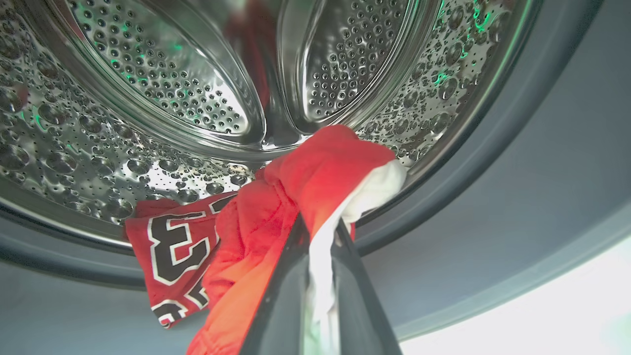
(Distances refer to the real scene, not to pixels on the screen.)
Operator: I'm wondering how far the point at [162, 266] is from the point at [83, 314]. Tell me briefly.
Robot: Around 41 mm, point to point.
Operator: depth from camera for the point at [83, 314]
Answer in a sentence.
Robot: I'd estimate 112 mm.
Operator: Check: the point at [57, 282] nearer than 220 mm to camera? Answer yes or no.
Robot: yes
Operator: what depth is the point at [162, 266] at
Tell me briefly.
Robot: 146 mm.
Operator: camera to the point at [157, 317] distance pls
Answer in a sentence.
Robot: That's 129 mm.
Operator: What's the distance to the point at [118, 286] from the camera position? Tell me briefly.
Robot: Maybe 132 mm.
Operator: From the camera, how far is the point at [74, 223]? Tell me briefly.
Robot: Looks like 139 mm.
